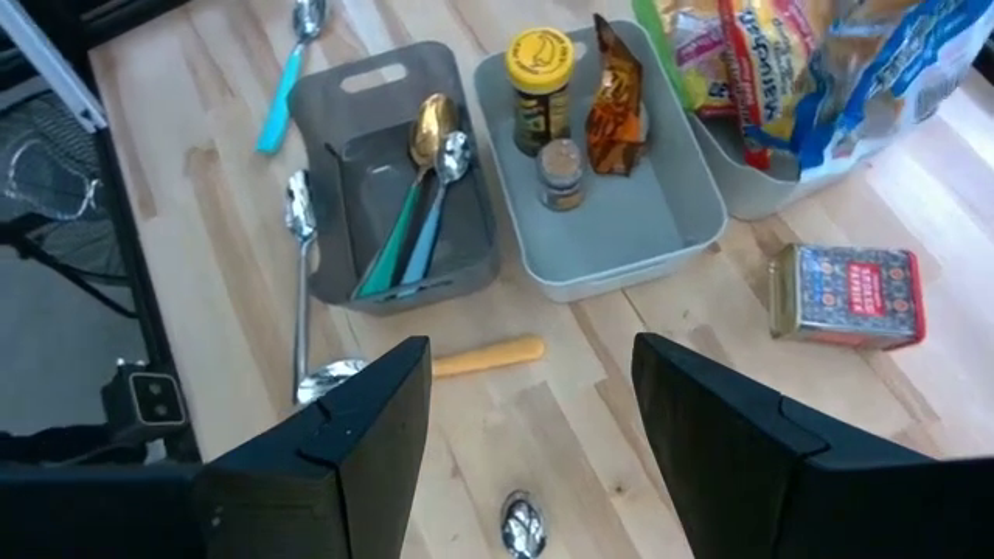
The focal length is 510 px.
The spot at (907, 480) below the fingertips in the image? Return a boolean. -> True
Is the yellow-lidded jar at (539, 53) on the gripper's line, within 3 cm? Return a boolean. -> False
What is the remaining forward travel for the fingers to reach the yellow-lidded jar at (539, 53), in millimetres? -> ~282 mm
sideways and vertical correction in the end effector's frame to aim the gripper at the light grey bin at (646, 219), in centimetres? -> 11.5 cm right and 4.8 cm down
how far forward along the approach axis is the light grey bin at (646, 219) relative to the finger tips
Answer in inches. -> ~12.2 in
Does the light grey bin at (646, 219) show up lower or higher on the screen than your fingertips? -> Higher
